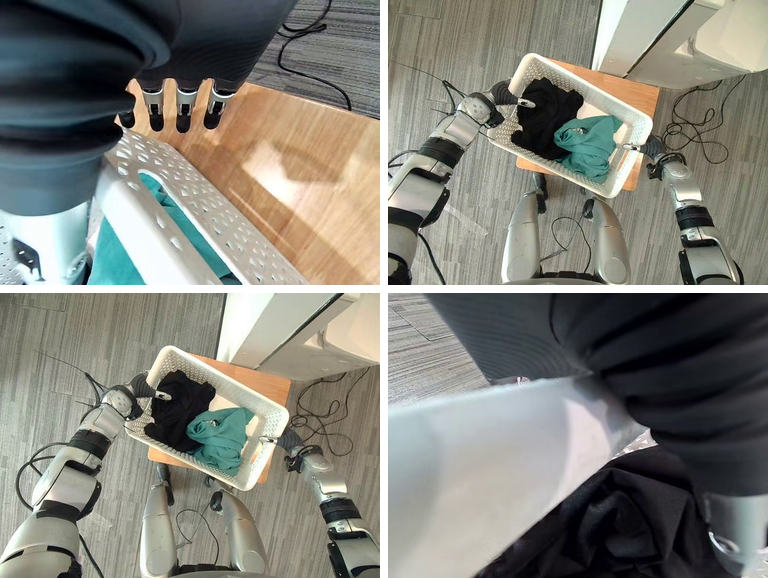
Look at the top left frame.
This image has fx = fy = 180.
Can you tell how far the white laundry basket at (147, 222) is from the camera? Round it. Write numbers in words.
eight centimetres
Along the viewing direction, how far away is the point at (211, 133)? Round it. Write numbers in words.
twenty-five centimetres
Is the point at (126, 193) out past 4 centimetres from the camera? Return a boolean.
true
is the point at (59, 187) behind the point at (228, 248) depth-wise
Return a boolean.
false
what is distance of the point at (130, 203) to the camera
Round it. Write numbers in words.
eight centimetres
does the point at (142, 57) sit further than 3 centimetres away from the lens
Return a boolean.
true
